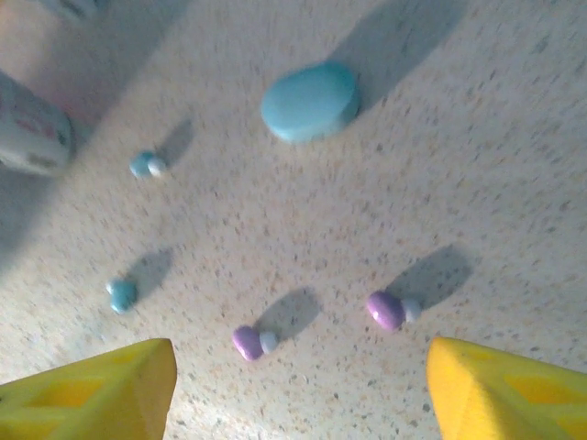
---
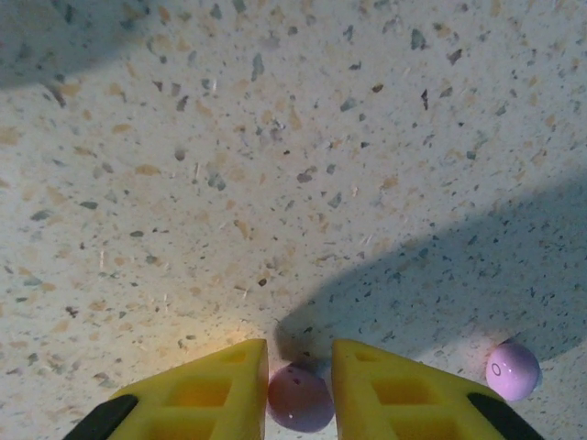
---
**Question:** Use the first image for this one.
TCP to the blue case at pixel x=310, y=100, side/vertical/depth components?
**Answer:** 7 mm to the right; 44 mm up; 152 mm forward

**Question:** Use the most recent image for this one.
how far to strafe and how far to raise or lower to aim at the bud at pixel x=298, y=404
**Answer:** 0 mm to the left; 8 mm down

